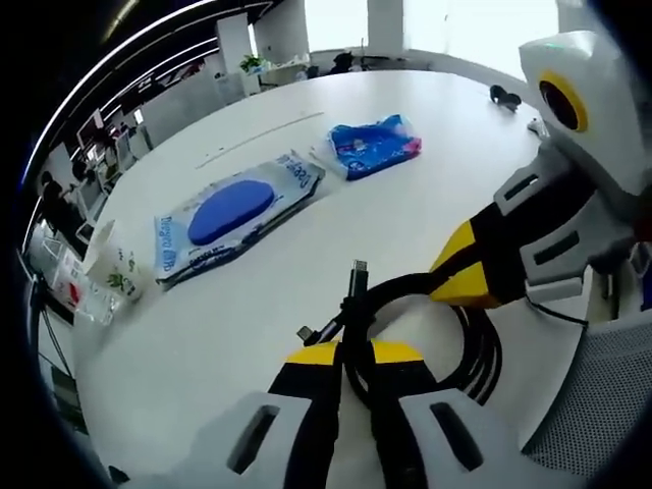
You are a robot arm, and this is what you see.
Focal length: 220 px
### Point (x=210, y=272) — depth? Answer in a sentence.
Its depth is about 18 cm.

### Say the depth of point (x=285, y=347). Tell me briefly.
Looks like 14 cm.

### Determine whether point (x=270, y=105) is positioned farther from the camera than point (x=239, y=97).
nope

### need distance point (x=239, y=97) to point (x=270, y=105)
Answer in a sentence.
My estimate is 135 cm.

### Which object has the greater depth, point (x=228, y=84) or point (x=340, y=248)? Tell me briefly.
Point (x=228, y=84), by depth.

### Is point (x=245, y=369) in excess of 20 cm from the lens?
nope

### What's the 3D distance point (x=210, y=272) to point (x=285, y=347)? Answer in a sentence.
That's roughly 11 cm.

